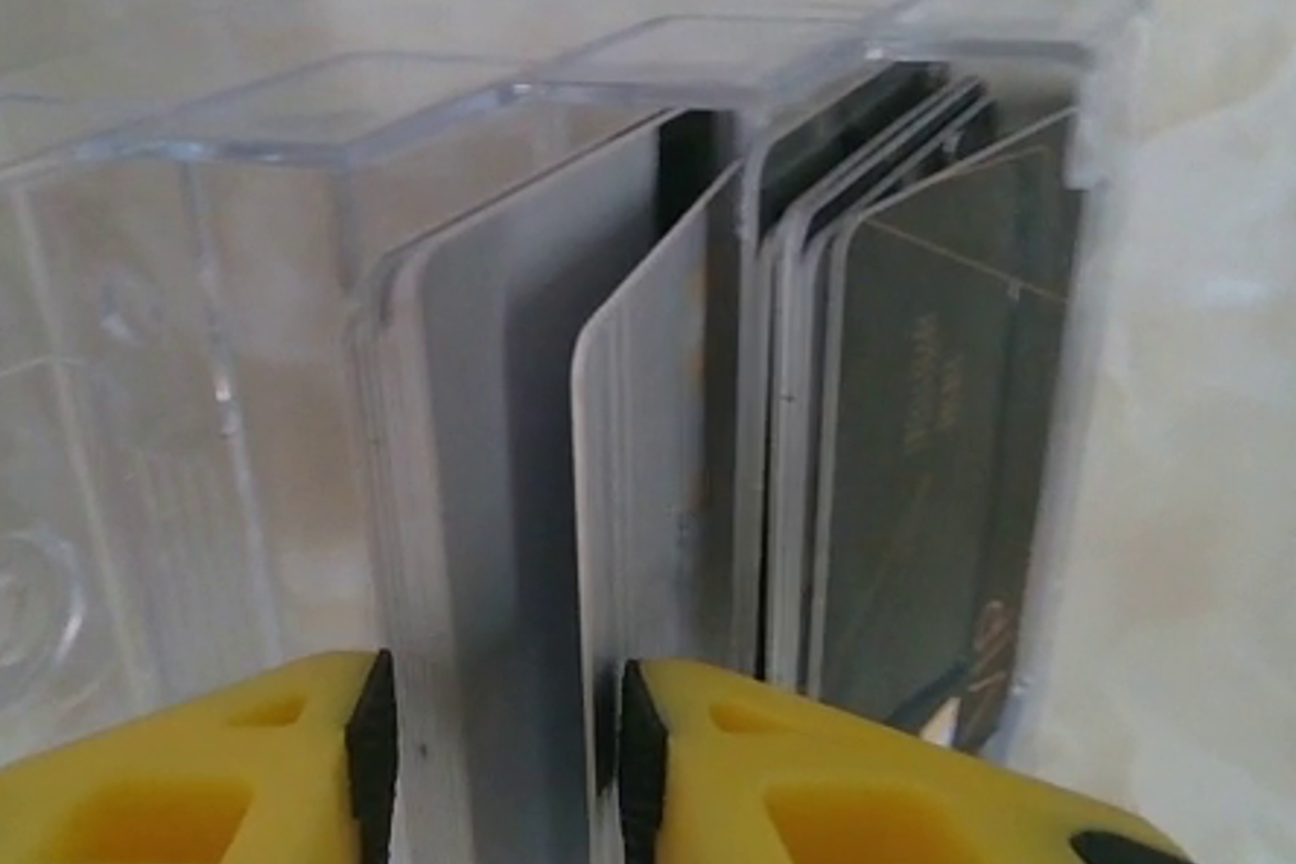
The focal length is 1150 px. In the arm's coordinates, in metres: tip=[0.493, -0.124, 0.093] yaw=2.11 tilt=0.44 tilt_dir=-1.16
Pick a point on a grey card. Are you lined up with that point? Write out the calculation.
Grey card: at (491, 459)
Spot straight below the gripper: (510, 711)
Error right in the picture ≈ -0.003 m
Error up in the picture ≈ 0.020 m
Picture right, in the arm's axes = (cos(yaw), sin(yaw)) = (cos(2.11), sin(2.11)) = (-0.513, 0.858)
Picture up, in the arm's axes = (-sin(yaw), cos(yaw)) = (-0.858, -0.513)
Move = error right * picture right + error up * picture up = -0.003 * (-0.513, 0.858) + 0.020 * (-0.858, -0.513) = (-0.016, -0.013) m
Goal = tip + move = (0.493, -0.124) + (-0.016, -0.013) = (0.477, -0.137) m
Distance to move = sqrt((-0.016)^2 + (-0.013)^2) = 0.021 m
Lined up (within 0.02 m)? 0.021 >= 0.02, so no
